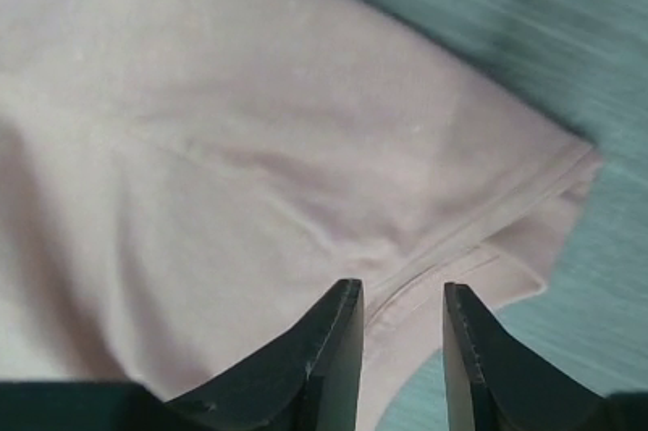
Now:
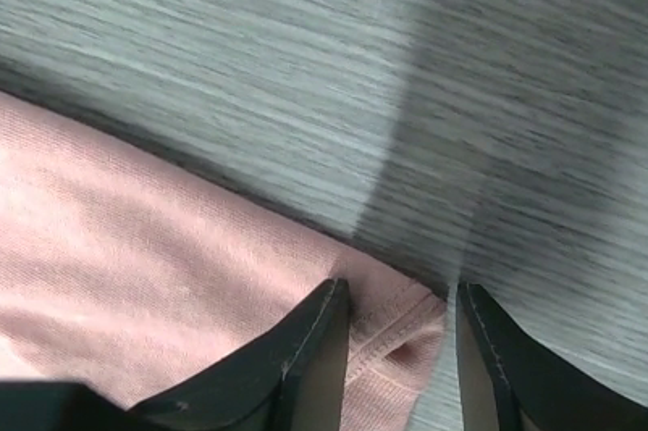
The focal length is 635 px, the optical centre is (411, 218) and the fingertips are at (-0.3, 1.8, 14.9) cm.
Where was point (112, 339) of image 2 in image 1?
[345, 175]
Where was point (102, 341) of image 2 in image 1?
[337, 177]
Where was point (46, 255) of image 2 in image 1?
[310, 101]
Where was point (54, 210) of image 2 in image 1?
[323, 65]
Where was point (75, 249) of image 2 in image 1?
[337, 98]
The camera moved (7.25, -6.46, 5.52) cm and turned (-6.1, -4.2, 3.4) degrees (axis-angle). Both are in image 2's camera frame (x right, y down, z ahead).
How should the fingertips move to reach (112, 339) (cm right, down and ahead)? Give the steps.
In image 1: (345, 175)
Lens distortion: small
With the camera's turn undone = (345, 175) rotated by (6.1, 4.2, -3.4) degrees = (387, 109)
Shift in x = 387 - 112 = 275 px
Pixels from centre = 387 - 411 = -24 px
Depth = (focal length * move right - pixels from centre * move ahead) / shift = (635 * 7.25 - (-24) * 5.52) / 275 = (4603.75 - (-132.48)) / 275 = 4736.23 / 275 = 17.2 cm
Right of the camera = (x - centre x) * depth / focal length = (112 - 411) * 17.2 / 635 = -8.1 cm
Down from the camera = (y - centre y) * depth / focal length = (339 - 218) * 17.2 / 635 = 3.3 cm
Offset = (right, down, depth) - fingertips = (-8.1, 3.3, 17.2) - (-0.3, 1.8, 14.9) = (-7.8, 1.5, 2.3) cm
Between the fingers? no
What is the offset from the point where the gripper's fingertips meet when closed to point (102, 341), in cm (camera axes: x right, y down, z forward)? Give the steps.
In image 1: (337, 177)
Lens distortion: small
With the camera's turn undone = (337, 177) rotated by (6.1, 4.2, -3.4) degrees = (379, 112)
Shift in x = 379 - 102 = 277 px
Pixels from centre = 379 - 411 = -32 px
Depth = (focal length * move right - pixels from centre * move ahead) / shift = (635 * 7.25 - (-32) * 5.52) / 277 = (4603.75 - (-176.64)) / 277 = 4780.39 / 277 = 17.3 cm
Right of the camera = (x - centre x) * depth / focal length = (102 - 411) * 17.3 / 635 = -8.4 cm
Down from the camera = (y - centre y) * depth / focal length = (341 - 218) * 17.3 / 635 = 3.4 cm
Offset = (right, down, depth) - fingertips = (-8.4, 3.4, 17.3) - (-0.3, 1.8, 14.9) = (-8.1, 1.6, 2.4) cm
Between the fingers? no
